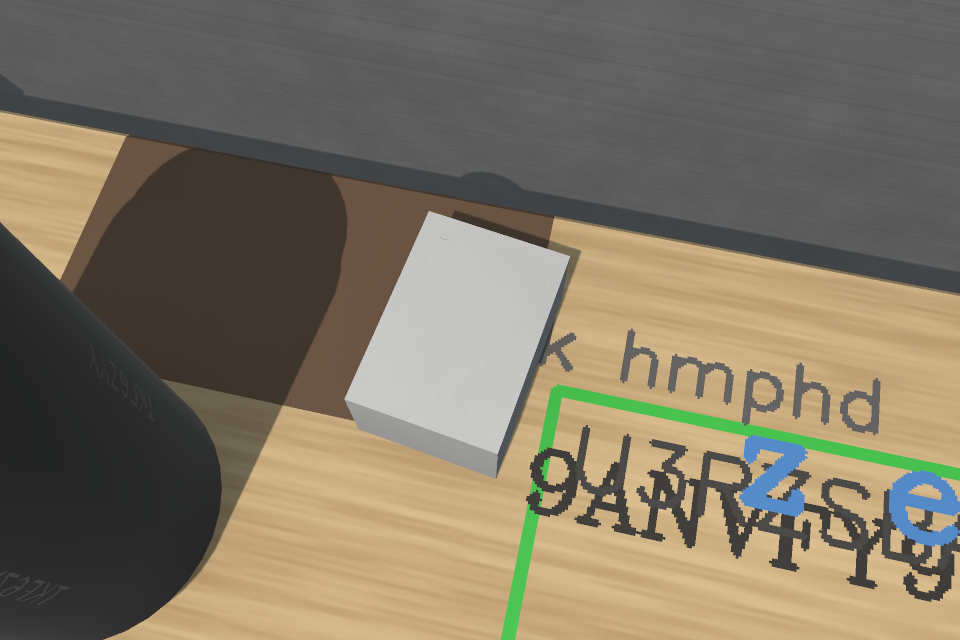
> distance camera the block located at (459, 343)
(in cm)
22.0 cm
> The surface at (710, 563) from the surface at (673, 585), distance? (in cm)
1.1 cm
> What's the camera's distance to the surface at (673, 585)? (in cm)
22.2 cm
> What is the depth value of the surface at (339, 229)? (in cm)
26.3 cm
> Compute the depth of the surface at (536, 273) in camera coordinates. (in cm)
22.7 cm
